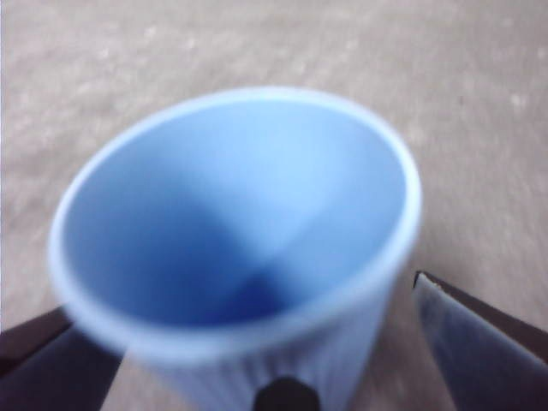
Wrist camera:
Q: So which is further, the spot at pixel (x=279, y=372) or the spot at pixel (x=328, y=200)?
A: The spot at pixel (x=328, y=200).
Q: How far into the scene is the spot at pixel (x=383, y=70), counting from the camera?
A: Roughly 35 cm.
Q: whats closer to the camera the spot at pixel (x=452, y=299) or the spot at pixel (x=71, y=90)
A: The spot at pixel (x=452, y=299).
Q: Tell me the distance between the camera and the spot at pixel (x=340, y=188).
A: Roughly 12 cm.
Q: is the spot at pixel (x=443, y=154) further away than 60 cm from cam
Write 1 for yes and 0 for no.
A: 0
Q: what's the real distance the spot at pixel (x=452, y=299) to the spot at pixel (x=328, y=200)
A: Roughly 5 cm.
Q: Estimate the distance that separates the spot at pixel (x=279, y=372) and the spot at pixel (x=71, y=90).
A: Roughly 41 cm.
